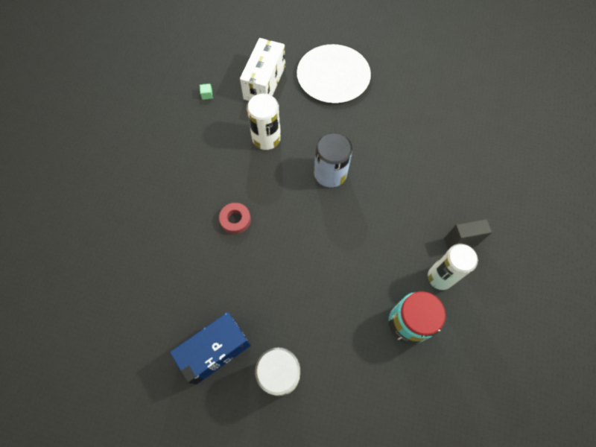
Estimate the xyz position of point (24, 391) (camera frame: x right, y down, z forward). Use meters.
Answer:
(-0.507, 0.311, 0.800)

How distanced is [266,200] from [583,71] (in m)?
0.87

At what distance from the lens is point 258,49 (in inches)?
40.15

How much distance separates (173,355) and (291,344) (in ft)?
0.72

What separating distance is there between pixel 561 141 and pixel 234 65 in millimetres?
809

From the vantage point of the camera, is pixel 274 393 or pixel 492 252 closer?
pixel 274 393

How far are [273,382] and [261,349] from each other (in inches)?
5.16

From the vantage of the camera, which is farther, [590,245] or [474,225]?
[590,245]

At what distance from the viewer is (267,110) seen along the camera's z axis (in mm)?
894

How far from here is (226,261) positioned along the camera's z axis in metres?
0.90

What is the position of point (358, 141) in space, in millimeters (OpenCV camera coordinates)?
(142, -190, 1009)

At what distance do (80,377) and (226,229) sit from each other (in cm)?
39.0

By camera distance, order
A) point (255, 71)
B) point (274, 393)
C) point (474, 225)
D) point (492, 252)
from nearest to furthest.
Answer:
point (274, 393)
point (474, 225)
point (492, 252)
point (255, 71)

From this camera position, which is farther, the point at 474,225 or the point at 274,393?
the point at 474,225

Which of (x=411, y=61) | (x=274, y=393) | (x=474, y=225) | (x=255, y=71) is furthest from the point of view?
(x=411, y=61)

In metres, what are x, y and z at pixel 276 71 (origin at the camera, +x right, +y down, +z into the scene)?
(-0.052, -0.361, 1.028)

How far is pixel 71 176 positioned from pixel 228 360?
551mm

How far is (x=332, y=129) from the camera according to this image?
102.2 centimetres

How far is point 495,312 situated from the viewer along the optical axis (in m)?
0.86

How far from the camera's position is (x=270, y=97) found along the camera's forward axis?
2.976 ft

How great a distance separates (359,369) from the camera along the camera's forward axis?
815mm

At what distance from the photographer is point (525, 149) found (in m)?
1.00

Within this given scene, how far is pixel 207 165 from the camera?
3.230 feet
